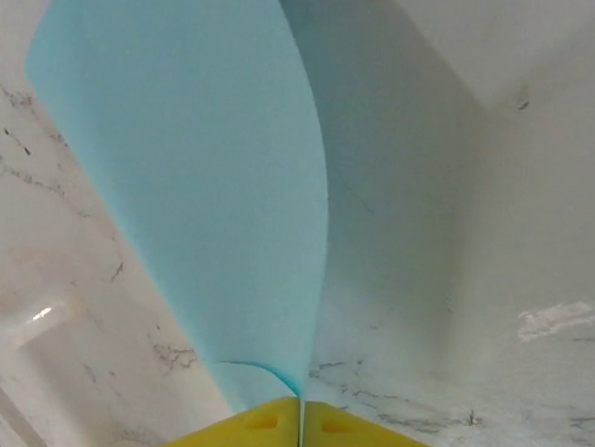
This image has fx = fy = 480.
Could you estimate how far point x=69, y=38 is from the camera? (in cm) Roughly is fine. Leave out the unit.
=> 12
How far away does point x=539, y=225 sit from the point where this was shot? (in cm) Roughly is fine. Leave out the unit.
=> 8
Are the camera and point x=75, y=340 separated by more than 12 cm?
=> Yep
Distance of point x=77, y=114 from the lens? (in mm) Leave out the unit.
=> 135
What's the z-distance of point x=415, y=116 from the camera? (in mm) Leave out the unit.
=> 82
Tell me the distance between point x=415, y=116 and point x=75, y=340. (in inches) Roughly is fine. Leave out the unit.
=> 8
